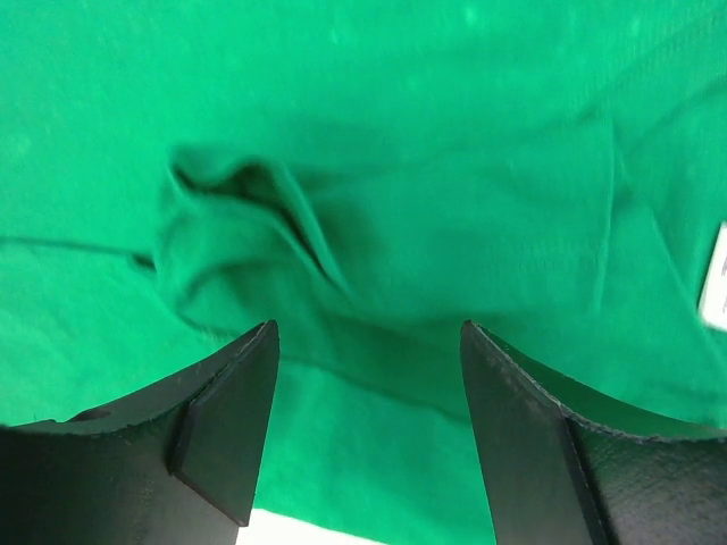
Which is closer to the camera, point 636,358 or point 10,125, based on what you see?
point 636,358

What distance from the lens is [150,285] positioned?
186 millimetres

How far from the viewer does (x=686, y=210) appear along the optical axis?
141mm

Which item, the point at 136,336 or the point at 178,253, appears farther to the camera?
the point at 136,336

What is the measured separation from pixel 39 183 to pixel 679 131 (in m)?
0.243

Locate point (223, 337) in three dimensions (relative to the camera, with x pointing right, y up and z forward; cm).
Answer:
(-5.6, -2.2, 16.7)

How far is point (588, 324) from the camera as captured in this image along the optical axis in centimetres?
15.3

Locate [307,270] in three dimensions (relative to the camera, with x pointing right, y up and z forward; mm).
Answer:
(-24, 3, 166)

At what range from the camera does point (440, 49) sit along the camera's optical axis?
147 millimetres

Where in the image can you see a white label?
[717,288]

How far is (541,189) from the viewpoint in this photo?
14.8 cm

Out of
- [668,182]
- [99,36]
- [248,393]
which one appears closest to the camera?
[248,393]

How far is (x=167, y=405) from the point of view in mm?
79

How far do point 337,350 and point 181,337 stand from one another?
69 millimetres

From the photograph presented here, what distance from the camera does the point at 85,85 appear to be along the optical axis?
17.5 centimetres

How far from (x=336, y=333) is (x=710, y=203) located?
13.2cm

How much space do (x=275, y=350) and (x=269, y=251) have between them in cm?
3.6

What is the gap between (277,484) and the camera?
0.631ft
